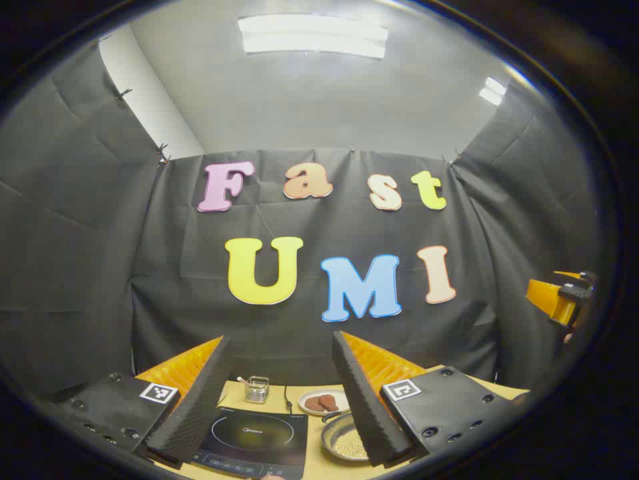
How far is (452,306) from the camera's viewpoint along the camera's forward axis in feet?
2.949

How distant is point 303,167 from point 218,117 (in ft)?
6.184

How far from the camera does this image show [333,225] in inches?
40.00

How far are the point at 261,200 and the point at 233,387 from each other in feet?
3.408

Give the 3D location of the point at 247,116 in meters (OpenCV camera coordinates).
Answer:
(-0.793, -1.736, 2.086)

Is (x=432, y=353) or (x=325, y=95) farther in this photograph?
(x=325, y=95)

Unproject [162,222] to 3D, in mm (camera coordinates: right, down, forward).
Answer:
(-833, -115, 914)

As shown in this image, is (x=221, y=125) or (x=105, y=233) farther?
(x=221, y=125)

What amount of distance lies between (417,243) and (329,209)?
19.67 inches

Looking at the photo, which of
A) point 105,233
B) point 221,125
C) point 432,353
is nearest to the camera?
point 105,233

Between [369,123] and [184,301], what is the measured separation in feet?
9.180

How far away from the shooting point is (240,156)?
1.180 metres

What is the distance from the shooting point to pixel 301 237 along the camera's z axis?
973 mm

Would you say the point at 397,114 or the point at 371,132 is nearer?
the point at 397,114

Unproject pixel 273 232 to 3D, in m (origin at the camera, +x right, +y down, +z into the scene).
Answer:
(-0.214, -0.041, 0.968)

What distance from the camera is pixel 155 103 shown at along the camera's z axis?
124.6 centimetres

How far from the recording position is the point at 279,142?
8.372ft

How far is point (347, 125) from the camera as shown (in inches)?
91.72

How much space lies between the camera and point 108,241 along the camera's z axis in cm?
60.9

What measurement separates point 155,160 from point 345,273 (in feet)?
4.720

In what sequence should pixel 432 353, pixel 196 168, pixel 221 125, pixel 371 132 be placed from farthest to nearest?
pixel 371 132
pixel 221 125
pixel 196 168
pixel 432 353

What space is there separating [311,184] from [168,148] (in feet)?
4.050

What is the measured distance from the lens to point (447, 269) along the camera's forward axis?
967 mm
